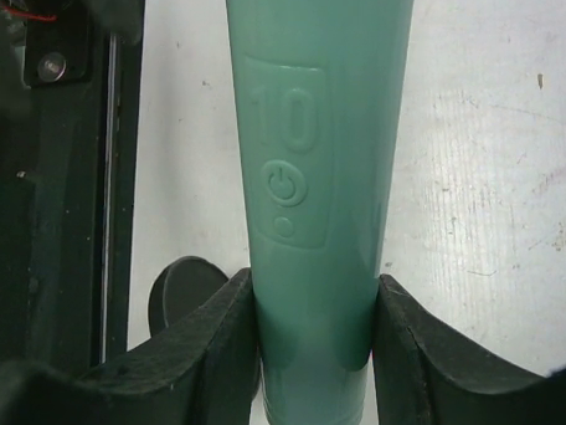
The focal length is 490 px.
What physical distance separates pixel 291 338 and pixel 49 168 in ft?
1.387

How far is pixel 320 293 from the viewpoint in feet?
0.358

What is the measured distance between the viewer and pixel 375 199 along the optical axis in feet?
0.330

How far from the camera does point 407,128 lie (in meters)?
0.387

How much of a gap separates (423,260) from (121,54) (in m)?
0.343

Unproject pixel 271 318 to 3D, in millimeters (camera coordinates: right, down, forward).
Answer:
(-3, 26, 119)

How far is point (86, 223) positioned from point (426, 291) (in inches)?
11.90

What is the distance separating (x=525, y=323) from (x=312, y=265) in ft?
0.963

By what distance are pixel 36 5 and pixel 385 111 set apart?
50.4 centimetres

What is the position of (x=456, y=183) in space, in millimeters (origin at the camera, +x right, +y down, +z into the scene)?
(134, -23, 368)

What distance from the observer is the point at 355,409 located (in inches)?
5.57

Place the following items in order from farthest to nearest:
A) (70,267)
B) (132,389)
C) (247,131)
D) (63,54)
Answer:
(63,54)
(70,267)
(247,131)
(132,389)

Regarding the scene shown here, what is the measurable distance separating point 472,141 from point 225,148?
0.205 metres

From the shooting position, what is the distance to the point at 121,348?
1.389ft

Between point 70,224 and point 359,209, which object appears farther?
point 70,224

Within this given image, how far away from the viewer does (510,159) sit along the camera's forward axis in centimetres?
36.0

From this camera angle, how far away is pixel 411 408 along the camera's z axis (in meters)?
0.076

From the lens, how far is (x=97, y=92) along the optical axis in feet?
1.563

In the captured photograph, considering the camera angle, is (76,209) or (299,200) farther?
(76,209)

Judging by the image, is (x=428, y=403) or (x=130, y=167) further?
(x=130, y=167)

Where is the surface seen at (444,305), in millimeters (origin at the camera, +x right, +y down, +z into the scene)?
(121, 69, 353)

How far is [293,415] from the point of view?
0.450 ft

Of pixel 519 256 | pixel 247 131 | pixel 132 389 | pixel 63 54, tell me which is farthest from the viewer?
pixel 63 54
